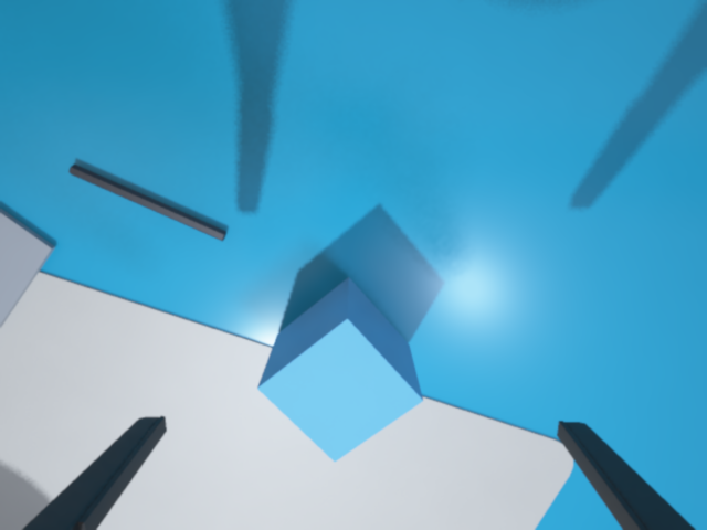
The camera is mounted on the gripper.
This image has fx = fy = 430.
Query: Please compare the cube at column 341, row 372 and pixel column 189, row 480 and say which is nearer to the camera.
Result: the cube at column 341, row 372
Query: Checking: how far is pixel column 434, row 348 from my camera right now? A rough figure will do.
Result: 17 centimeters
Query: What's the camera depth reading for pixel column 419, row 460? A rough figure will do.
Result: 19 centimeters
